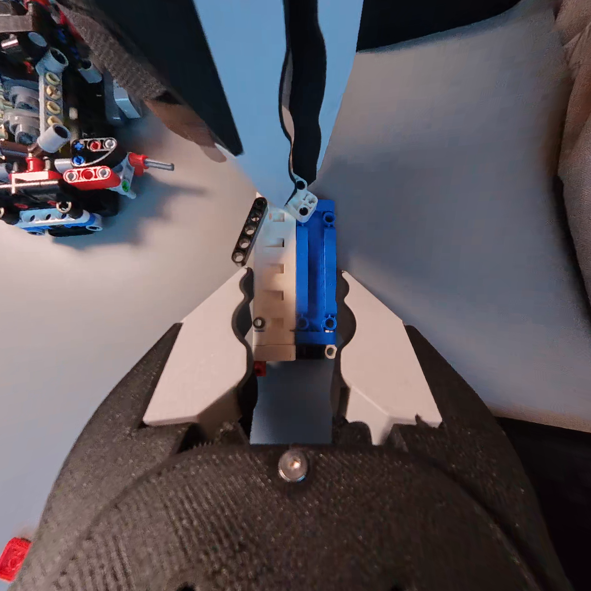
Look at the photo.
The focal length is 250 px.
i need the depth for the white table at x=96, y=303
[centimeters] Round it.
It's about 15 centimeters away.
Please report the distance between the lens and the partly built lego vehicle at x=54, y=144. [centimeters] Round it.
Close to 12 centimeters.
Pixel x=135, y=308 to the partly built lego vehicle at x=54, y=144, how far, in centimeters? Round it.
It's about 9 centimeters.
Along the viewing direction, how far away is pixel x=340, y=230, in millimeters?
Maybe 160 millimeters.
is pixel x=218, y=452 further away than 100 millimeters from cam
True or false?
false
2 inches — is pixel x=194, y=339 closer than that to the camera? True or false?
false
